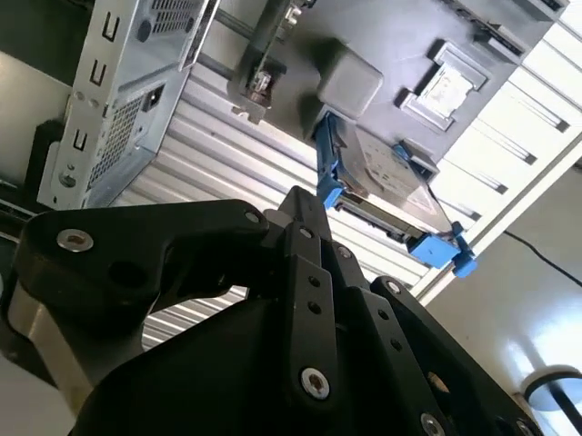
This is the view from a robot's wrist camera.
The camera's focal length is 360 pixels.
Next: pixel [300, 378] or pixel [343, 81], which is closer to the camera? Pixel [300, 378]
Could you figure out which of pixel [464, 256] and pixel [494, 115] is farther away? Pixel [494, 115]
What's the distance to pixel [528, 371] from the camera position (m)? Around 1.835 m
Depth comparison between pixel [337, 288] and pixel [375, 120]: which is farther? Pixel [375, 120]
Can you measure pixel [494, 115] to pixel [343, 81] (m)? Around 0.228 m
